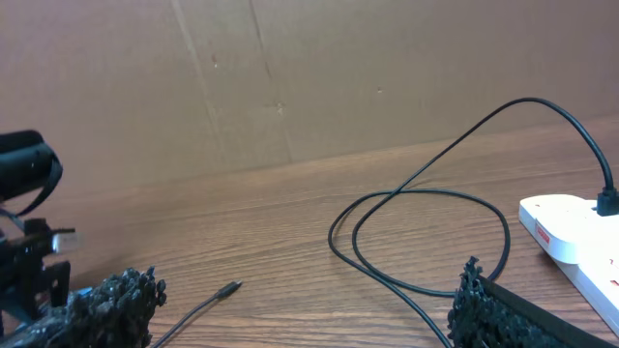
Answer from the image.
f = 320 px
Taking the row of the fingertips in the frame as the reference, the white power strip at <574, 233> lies above it.
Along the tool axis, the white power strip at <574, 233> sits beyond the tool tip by 6in.
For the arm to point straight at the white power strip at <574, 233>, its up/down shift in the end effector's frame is 3in down.
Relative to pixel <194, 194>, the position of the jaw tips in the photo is lower.
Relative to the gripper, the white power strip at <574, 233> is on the right.
